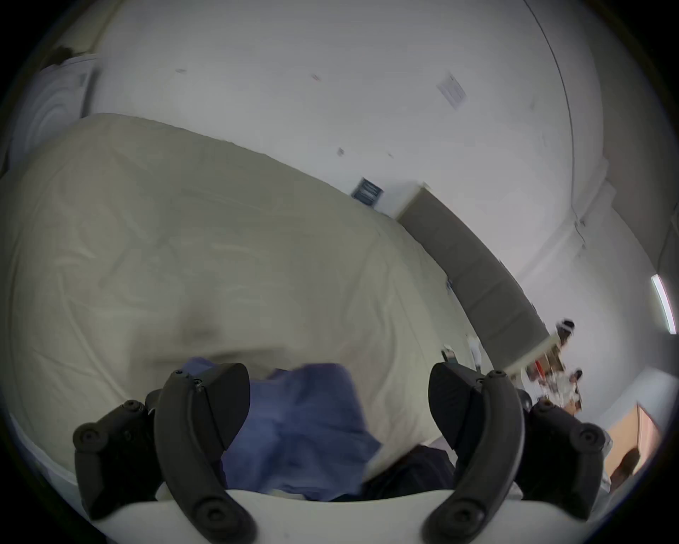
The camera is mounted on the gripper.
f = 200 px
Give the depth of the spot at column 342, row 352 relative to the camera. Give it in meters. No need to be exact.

About 0.35 meters.

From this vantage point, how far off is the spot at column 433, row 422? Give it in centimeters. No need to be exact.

Roughly 34 centimeters.

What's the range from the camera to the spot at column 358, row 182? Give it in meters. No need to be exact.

Looks like 1.17 meters.

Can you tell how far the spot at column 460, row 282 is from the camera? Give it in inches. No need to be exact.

It's 35 inches away.

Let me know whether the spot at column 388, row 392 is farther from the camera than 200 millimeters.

yes

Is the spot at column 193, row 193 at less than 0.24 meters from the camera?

no

